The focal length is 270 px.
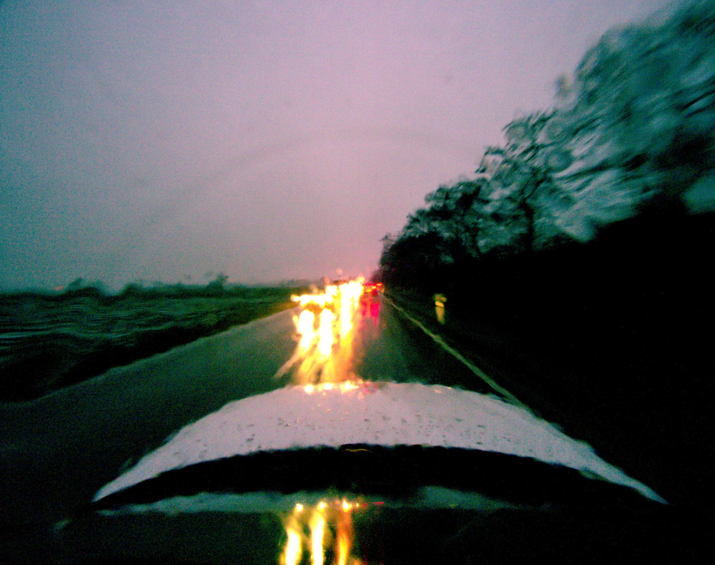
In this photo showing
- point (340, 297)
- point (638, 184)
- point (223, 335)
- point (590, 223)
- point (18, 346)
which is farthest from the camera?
point (340, 297)

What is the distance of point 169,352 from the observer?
22.0 feet

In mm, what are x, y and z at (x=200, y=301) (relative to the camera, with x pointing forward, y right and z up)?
(9923, -6024, -745)

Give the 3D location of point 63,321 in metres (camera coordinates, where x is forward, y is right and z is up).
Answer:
(23.66, -26.49, -3.52)

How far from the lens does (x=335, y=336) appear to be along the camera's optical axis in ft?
24.5

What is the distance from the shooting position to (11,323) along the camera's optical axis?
23.2m

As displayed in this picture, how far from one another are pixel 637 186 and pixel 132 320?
30234mm

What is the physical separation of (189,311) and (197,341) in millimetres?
25257

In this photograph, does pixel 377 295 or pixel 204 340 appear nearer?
pixel 204 340

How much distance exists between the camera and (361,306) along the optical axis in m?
24.1

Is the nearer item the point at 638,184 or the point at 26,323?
the point at 638,184

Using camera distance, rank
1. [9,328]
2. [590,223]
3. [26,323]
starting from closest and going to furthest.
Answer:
[590,223], [9,328], [26,323]

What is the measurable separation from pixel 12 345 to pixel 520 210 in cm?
2625

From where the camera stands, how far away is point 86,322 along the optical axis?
22.4 meters

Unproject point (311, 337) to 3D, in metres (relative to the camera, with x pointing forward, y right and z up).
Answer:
(7.48, -1.44, -1.57)

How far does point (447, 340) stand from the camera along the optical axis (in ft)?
24.3

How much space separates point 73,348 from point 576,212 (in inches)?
1086

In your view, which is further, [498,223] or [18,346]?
[498,223]

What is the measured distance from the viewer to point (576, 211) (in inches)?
645

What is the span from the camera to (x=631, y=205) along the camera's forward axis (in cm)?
822

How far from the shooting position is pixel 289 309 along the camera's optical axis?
56.2 ft

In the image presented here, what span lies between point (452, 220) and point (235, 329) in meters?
18.2

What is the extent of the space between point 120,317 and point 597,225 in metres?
35.3
